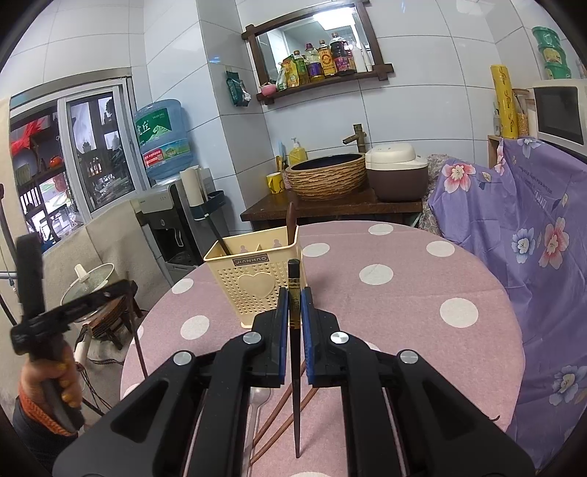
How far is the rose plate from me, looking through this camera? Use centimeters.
No rose plate in view, so I can't say.
Does this frame include the woven basin? Yes or no?
yes
Which is the more faraway one, the surface at x=232, y=249 or the metal spoon seen at x=256, y=404?
My answer is the surface at x=232, y=249.
